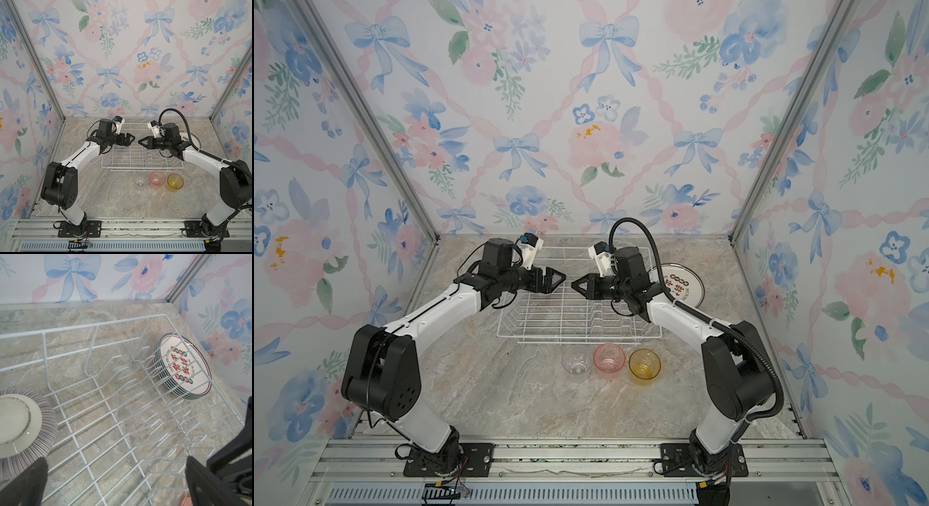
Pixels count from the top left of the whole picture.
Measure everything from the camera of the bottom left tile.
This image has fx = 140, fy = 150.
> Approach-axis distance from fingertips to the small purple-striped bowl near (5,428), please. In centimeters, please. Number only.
5.4
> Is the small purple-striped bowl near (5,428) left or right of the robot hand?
left
